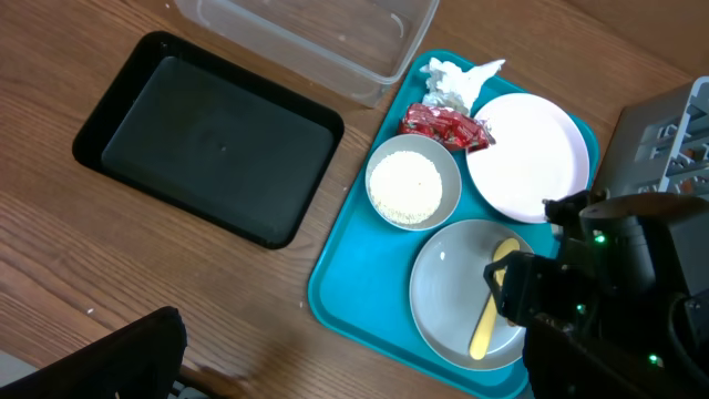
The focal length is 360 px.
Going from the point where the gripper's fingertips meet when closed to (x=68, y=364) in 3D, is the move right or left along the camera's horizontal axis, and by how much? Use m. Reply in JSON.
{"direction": "left", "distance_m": 0.050}

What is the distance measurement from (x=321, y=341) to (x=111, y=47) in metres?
0.46

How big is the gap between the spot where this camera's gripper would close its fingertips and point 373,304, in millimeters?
368

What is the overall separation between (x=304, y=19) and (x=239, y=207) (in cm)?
28.1

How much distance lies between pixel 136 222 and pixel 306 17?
35.4 cm

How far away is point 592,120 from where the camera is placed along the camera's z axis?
549mm

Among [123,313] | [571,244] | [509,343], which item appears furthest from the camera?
[509,343]

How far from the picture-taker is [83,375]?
6.1cm

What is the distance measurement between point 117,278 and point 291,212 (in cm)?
21.5

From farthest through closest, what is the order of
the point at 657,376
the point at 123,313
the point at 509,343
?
the point at 509,343 → the point at 123,313 → the point at 657,376

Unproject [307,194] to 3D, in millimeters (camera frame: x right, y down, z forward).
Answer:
(-62, -8, 463)

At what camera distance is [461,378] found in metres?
0.45

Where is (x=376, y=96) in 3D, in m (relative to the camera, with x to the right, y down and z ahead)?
(0.026, -0.130, 0.452)

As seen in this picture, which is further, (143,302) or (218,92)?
(218,92)

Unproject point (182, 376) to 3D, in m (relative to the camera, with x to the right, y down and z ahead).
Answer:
(-0.198, 0.201, 0.408)

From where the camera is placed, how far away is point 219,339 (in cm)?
42.1

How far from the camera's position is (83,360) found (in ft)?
0.21

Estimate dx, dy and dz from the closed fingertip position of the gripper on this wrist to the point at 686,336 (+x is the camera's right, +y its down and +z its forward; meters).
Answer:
(0.198, 0.047, 0.117)

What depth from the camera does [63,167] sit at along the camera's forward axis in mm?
430

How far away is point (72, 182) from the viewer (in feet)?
1.41

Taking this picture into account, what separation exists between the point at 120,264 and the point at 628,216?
1.622ft

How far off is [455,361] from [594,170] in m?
0.34

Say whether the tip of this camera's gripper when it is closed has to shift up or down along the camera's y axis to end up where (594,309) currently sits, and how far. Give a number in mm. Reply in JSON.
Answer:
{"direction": "down", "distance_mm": 50}

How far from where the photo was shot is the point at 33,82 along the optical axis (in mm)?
442

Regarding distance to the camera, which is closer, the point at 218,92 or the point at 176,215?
the point at 176,215

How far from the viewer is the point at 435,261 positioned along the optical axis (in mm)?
467

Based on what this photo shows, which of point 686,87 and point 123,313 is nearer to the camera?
point 123,313
